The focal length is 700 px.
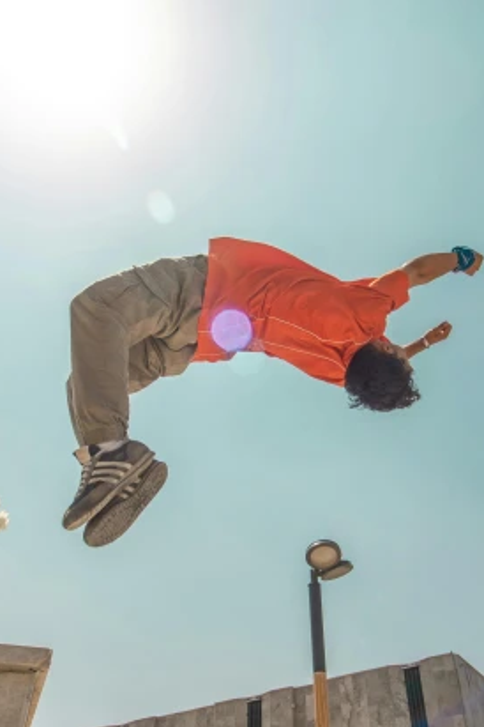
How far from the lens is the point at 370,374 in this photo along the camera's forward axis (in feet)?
12.4

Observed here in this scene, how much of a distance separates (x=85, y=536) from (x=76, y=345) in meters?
0.83

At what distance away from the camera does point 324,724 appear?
611cm

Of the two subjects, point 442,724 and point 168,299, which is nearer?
point 168,299

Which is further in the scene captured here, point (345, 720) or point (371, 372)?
point (345, 720)

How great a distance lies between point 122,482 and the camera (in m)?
2.92

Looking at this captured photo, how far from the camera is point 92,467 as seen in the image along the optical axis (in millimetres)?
2934

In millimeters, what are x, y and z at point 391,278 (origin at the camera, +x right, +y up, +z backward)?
(791, 446, -3671)

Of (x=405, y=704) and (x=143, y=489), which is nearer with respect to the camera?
(x=143, y=489)

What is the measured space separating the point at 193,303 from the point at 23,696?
2.01 meters

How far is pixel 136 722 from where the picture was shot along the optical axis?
30.7 meters

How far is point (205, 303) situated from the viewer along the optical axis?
3.38 m

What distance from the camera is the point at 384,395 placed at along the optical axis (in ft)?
12.8

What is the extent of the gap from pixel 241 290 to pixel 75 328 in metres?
0.79

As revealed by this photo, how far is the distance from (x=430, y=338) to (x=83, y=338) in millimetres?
2305

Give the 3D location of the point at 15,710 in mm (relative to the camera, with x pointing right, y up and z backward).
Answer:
(-558, -857, -1743)

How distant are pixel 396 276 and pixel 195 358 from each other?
45.0 inches

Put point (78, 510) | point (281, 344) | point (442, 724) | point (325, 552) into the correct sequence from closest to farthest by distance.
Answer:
point (78, 510) → point (281, 344) → point (325, 552) → point (442, 724)

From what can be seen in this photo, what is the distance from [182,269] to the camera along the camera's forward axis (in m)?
3.43

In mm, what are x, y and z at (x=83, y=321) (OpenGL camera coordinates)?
(-691, 185, -3168)

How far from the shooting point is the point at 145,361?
3585 mm

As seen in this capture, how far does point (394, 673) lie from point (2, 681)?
2706cm

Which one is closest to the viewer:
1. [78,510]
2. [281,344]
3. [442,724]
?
[78,510]
